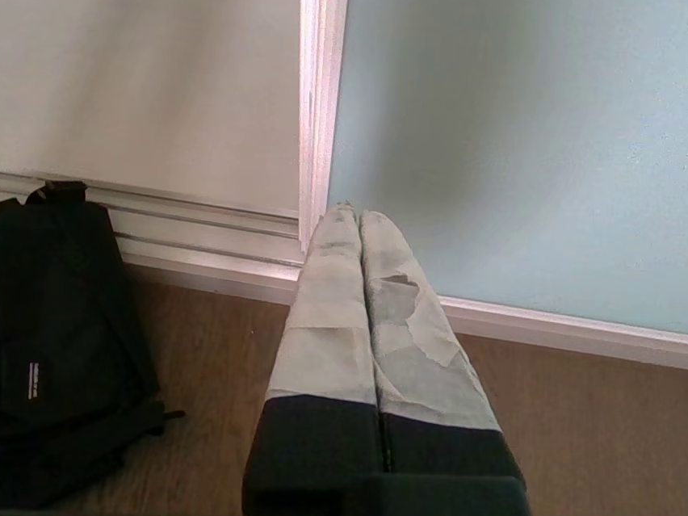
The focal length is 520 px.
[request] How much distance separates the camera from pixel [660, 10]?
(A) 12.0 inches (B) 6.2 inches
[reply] A
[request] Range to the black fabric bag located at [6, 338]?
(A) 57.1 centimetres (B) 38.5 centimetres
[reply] A
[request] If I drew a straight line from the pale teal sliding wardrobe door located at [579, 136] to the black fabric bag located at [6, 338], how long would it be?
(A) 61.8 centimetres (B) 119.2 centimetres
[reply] A
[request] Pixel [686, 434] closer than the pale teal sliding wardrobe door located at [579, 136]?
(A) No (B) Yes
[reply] A
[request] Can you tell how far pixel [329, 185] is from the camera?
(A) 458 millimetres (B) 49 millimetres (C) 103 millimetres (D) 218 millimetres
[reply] A
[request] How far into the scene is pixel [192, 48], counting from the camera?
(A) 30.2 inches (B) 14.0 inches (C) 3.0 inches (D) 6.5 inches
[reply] A
